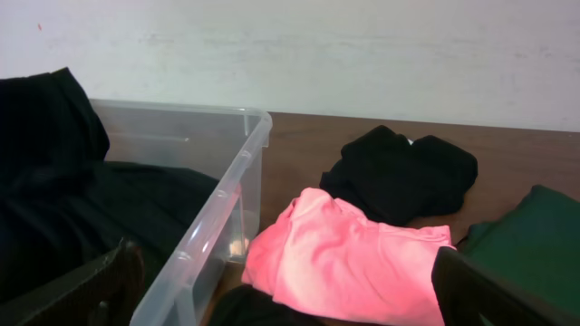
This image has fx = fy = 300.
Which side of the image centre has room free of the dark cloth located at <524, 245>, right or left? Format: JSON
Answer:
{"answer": "left"}
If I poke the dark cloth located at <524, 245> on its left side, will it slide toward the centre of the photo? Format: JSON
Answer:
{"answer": "no"}
